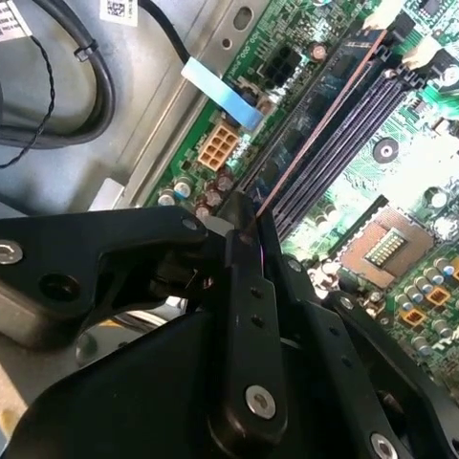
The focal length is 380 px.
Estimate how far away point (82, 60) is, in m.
0.15
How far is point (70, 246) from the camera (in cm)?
7.9
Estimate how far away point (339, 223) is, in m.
0.19
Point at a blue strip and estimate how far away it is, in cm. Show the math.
Location: (194, 72)
Edge pixels: (186, 64), (258, 125)
Span in pixels = sqrt((258 - 186)^2 + (125 - 64)^2) = 94 px
Physical span: about 3.6 cm
Distance = focal length * physical span / span in pixels = 380 * 3.6 / 94 = 14.6 cm
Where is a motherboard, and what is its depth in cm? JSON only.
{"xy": [390, 157], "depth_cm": 17.5}
